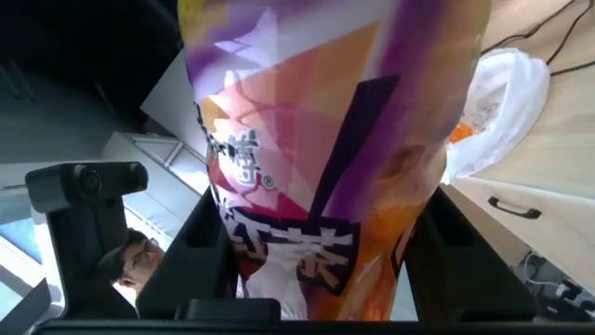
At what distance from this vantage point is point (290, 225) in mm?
70

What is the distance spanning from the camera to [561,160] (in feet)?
1.41

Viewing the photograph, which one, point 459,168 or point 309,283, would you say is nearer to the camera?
point 309,283

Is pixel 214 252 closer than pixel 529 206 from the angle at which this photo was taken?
Yes

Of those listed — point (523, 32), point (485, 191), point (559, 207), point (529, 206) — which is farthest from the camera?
point (523, 32)

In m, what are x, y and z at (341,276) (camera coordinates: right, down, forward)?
(0.012, 0.028, 0.077)

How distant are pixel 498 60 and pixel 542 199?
35.9 centimetres

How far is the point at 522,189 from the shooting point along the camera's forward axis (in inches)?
18.70

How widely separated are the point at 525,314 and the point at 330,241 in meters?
0.04

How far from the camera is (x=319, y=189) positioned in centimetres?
6.5

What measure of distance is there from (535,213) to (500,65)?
33.9 centimetres

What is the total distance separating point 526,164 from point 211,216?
0.57 metres

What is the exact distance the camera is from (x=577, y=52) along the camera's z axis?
56.2cm

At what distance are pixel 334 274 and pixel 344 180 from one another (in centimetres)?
2.7

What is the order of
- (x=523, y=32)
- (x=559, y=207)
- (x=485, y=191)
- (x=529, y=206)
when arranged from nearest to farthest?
1. (x=559, y=207)
2. (x=529, y=206)
3. (x=485, y=191)
4. (x=523, y=32)

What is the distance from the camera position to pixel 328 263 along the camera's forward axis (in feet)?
0.24

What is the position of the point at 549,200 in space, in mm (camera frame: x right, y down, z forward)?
(370, 51, 436)

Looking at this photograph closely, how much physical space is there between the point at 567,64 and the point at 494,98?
0.15 meters

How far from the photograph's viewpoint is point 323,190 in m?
0.07

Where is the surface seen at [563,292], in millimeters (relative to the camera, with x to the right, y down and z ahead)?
(1149, 543, 1284)

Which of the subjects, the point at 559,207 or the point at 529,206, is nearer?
the point at 559,207

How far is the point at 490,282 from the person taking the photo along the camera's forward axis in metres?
0.07

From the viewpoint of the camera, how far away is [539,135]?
0.51m
